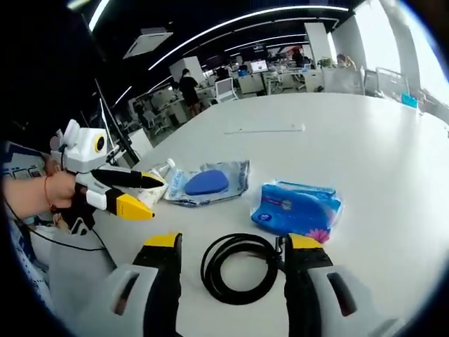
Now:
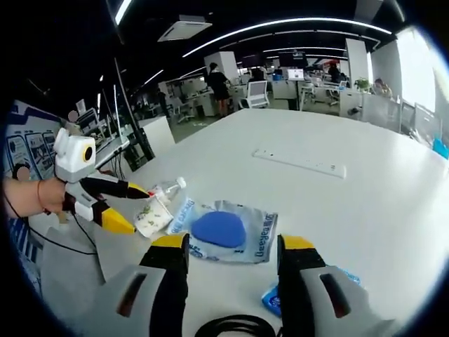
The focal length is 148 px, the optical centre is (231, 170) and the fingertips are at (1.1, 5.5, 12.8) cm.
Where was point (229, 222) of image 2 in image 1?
[213, 176]
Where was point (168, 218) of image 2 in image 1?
[164, 186]
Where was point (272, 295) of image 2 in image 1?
[259, 213]
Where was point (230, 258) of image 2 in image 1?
[218, 197]
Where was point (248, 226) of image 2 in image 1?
[229, 174]
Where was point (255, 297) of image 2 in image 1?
[244, 220]
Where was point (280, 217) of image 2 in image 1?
[252, 162]
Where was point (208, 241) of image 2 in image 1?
[199, 193]
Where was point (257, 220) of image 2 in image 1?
[235, 169]
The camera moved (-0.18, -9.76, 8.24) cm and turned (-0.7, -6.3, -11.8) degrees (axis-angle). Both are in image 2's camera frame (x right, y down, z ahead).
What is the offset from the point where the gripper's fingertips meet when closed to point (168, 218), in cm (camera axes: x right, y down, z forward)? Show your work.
Same point in image 1: (164, 186)
Lens distortion: too large to triangulate
Estimated depth ≈ 28.2 cm
Right of the camera ≈ -13.4 cm
Down from the camera ≈ 10.1 cm
Offset = (right, down, depth) - fingertips = (-13.4, 10.1, 28.2) - (1.1, 5.5, 12.8) = (-14.5, 4.6, 15.4) cm
Is that point where the fingertips would close? no
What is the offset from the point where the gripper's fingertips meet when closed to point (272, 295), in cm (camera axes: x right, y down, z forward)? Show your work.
Same point in image 1: (259, 213)
Lens distortion: too large to triangulate
Estimated depth ≈ 14.7 cm
Right of the camera ≈ 5.8 cm
Down from the camera ≈ 17.5 cm
Offset = (right, down, depth) - fingertips = (5.8, 17.5, 14.7) - (1.1, 5.5, 12.8) = (4.7, 12.0, 1.9) cm
Is that point where the fingertips would close? no
